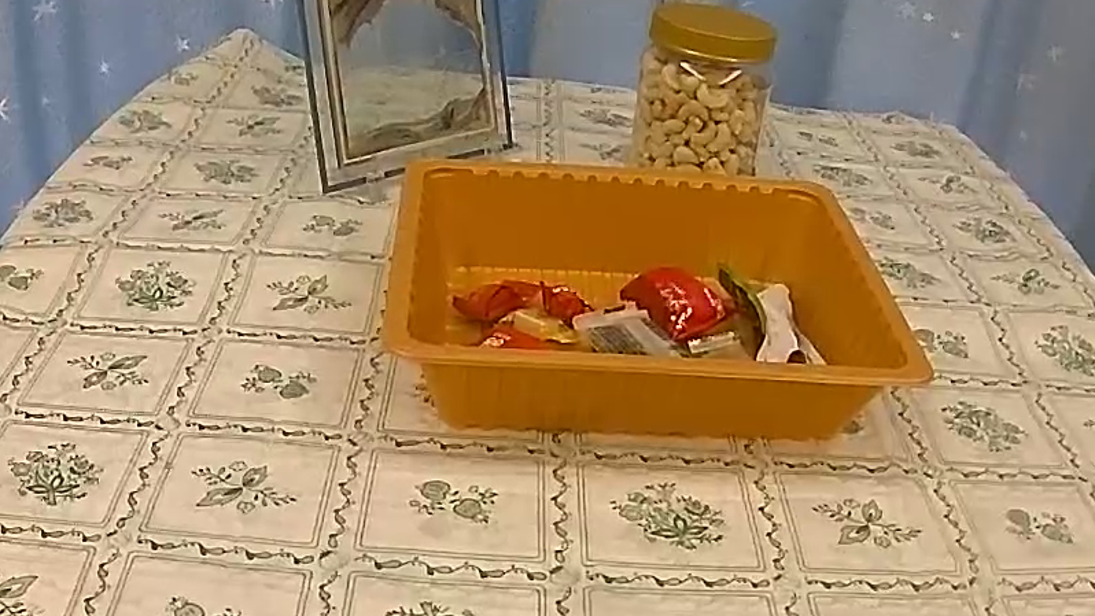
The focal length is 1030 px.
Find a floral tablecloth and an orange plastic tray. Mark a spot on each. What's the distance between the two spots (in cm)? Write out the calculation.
Floral tablecloth: pixel (468, 596), depth: about 43.5 cm
Orange plastic tray: pixel (468, 376), depth: about 49.1 cm
Offset across the image: about 9.7 cm
Depth offset = 49.1 - 43.5 = 5.6 cm
Total distance = sqrt(offset across the image^2 + depth offset^2) = sqrt(9.7^2 + 5.6^2) = 11.2 cm
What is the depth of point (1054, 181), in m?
1.147
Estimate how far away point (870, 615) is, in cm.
44.8
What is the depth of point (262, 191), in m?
0.708
